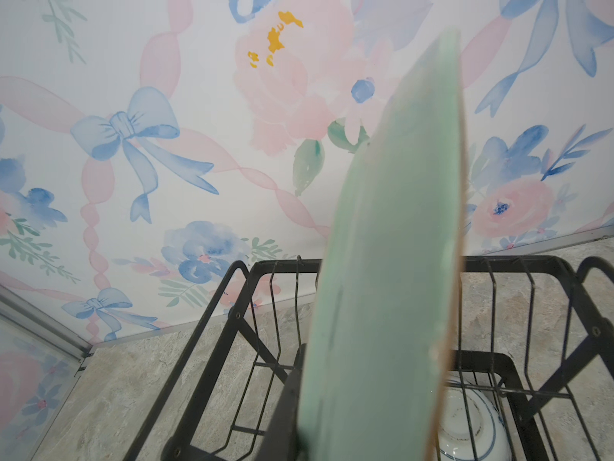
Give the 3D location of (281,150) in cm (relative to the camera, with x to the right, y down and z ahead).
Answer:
(-3.6, -11.0, 38.5)

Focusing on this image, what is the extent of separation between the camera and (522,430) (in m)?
0.253

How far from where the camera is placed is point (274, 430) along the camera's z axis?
6.6 centimetres

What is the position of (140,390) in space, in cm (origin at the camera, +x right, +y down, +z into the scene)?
(-30.8, 27.7, 49.1)

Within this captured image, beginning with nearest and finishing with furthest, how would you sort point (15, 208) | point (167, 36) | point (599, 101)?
point (167, 36) → point (599, 101) → point (15, 208)

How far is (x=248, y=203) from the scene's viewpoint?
1.422 feet

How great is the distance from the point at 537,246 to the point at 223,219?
59.0cm

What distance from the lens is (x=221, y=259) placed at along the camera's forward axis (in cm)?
50.0

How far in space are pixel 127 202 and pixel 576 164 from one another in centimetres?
73.5

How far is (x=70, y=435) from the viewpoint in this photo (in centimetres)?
46.6

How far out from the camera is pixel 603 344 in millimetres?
145

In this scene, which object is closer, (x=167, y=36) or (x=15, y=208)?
(x=167, y=36)

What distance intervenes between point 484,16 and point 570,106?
0.192m

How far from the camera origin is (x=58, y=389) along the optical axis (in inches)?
22.97

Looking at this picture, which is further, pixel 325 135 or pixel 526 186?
pixel 526 186

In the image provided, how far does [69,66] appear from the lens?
0.324 metres

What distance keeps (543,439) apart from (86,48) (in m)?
0.682

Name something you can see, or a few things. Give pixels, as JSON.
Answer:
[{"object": "green plate", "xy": [390, 239]}]
